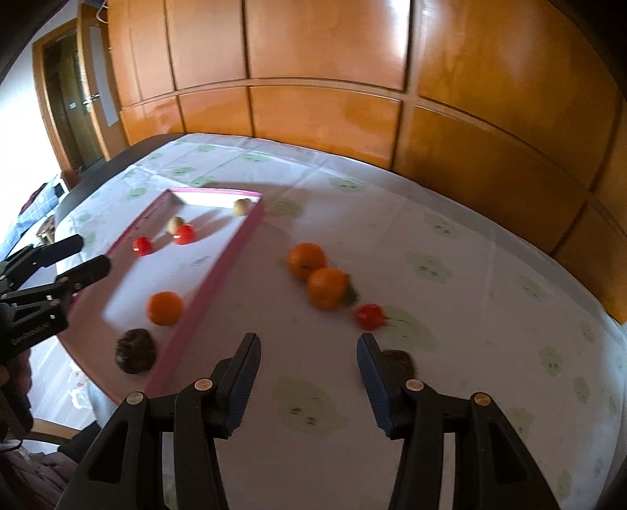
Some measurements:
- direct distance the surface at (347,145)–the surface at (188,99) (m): 0.583
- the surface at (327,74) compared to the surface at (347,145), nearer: surface at (327,74)
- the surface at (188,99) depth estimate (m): 0.569
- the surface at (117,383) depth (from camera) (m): 0.171
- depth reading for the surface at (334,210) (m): 0.334
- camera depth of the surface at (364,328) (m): 0.221
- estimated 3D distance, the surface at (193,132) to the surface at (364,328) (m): 0.853
